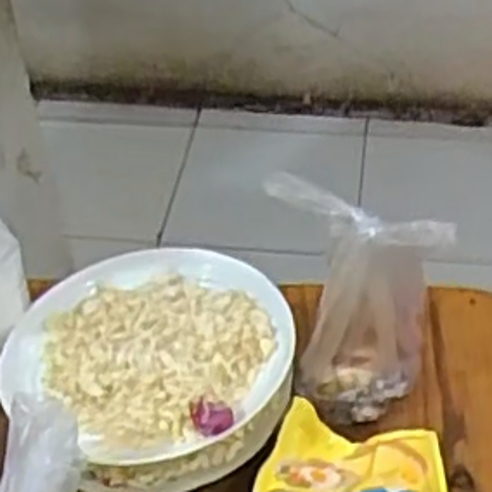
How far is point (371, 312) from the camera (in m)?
0.660
